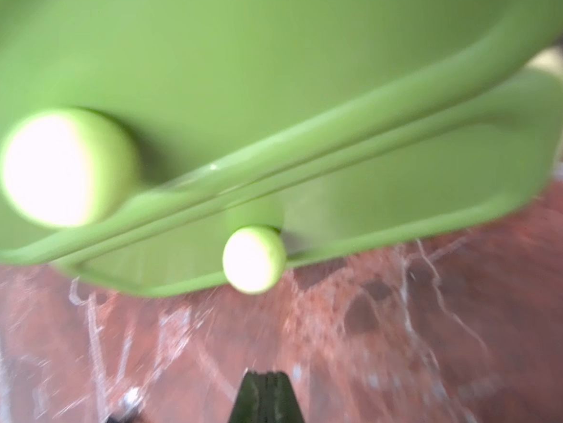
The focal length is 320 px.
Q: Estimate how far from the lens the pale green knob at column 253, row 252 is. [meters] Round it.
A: Maybe 0.12 m.
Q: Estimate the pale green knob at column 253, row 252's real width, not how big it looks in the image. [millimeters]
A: Probably around 24 mm.
